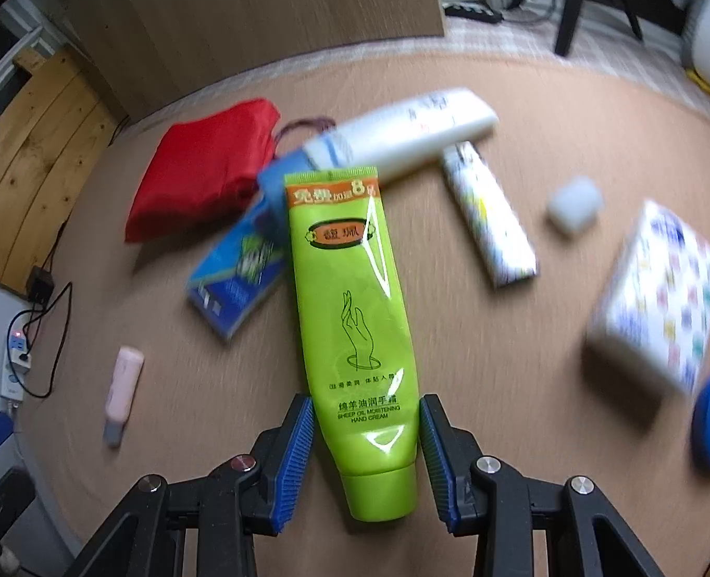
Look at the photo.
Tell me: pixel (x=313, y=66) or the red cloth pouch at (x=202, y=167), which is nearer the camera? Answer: The red cloth pouch at (x=202, y=167), by the look of it.
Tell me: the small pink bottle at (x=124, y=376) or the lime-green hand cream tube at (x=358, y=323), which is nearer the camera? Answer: The lime-green hand cream tube, by the look of it.
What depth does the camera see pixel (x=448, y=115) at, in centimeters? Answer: 15.7 centimeters or so.
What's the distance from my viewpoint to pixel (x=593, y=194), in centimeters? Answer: It's roughly 12.3 centimeters from the lens.
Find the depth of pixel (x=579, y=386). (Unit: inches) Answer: That's 4.2 inches.
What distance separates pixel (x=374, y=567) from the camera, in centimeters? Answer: The camera is 10.3 centimeters from pixel (x=374, y=567).
